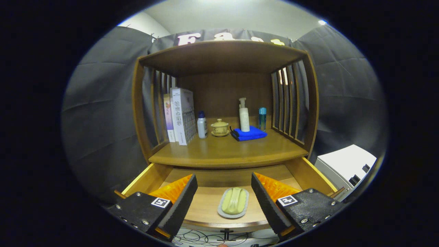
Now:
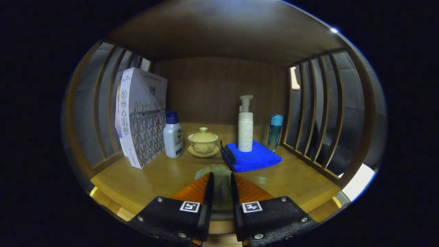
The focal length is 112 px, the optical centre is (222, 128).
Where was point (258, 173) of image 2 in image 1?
[252, 141]
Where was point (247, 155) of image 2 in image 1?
[246, 132]
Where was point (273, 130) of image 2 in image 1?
[261, 117]
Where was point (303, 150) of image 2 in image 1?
[283, 129]
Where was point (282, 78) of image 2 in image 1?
[267, 81]
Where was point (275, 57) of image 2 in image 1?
[259, 69]
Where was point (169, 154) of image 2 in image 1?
[200, 136]
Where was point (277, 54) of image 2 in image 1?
[260, 68]
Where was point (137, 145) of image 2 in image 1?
[185, 131]
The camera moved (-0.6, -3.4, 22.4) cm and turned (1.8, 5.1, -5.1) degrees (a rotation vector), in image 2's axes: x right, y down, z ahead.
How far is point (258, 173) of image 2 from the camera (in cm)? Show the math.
Match in image 1: (252, 141)
Lens distortion: too large to triangulate
Depth ≈ 22.2 cm
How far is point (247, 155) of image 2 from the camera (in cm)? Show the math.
Match in image 1: (246, 132)
Lens distortion: too large to triangulate
Depth ≈ 26.9 cm
